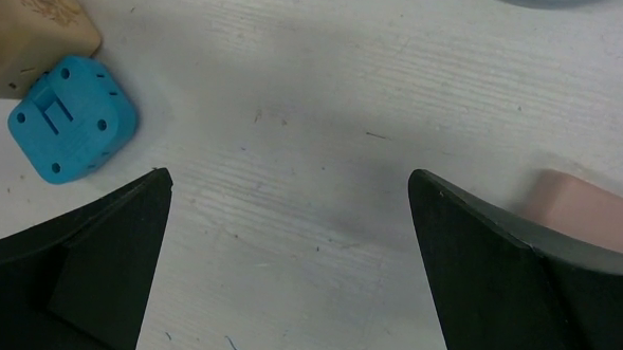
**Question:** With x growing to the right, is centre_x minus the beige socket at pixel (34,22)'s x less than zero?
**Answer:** no

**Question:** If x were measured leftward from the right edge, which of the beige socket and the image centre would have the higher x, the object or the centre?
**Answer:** the object

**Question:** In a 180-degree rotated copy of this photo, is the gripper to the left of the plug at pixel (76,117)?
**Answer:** yes

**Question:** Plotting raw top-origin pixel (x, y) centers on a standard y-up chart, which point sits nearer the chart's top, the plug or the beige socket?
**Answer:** the plug

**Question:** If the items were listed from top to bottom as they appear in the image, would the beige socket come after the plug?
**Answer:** no

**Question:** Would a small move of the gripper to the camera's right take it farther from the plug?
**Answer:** yes

